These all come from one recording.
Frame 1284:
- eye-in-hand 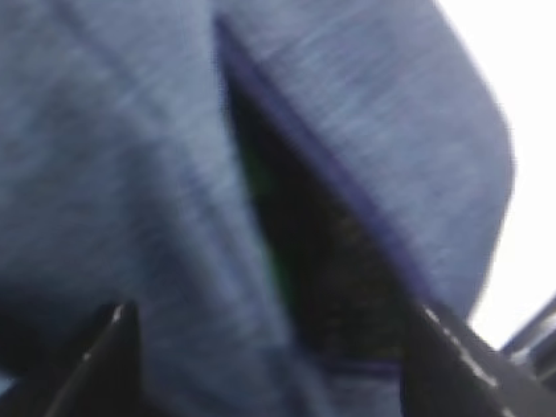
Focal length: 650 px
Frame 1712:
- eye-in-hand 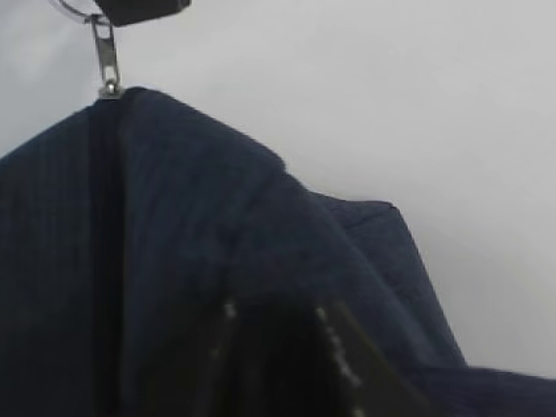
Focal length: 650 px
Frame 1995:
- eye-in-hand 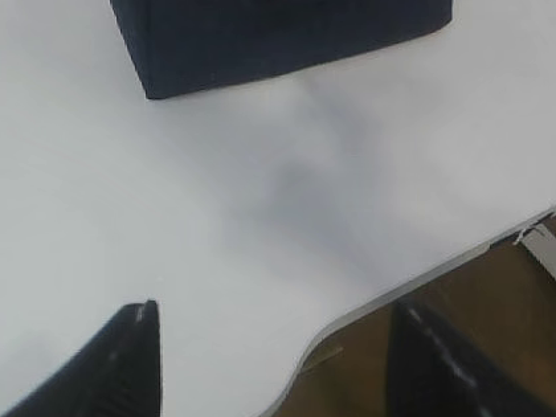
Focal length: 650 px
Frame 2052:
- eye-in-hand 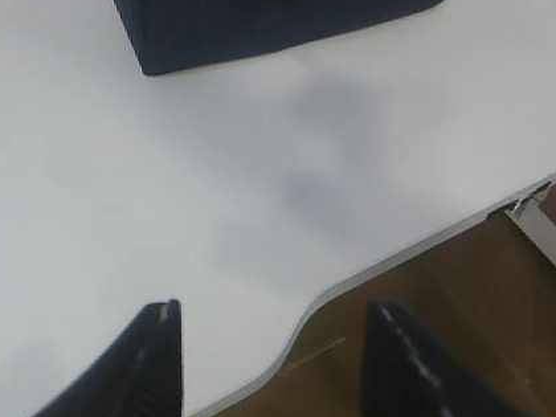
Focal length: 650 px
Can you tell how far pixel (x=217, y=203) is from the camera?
38.6cm
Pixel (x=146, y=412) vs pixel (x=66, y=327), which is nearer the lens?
pixel (x=146, y=412)
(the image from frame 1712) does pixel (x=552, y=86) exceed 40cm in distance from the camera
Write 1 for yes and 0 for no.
0
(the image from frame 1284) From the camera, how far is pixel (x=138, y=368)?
9.1cm
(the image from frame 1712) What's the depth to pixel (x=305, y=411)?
9.7cm
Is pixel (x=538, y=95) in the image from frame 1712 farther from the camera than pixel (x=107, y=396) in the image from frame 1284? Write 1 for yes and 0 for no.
1
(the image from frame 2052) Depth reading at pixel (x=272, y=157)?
40.9cm
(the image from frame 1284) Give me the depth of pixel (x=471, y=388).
8.4cm
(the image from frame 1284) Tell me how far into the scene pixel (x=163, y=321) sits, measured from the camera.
11.2cm
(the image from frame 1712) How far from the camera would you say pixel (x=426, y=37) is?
25.4cm
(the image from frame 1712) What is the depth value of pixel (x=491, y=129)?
24.2cm
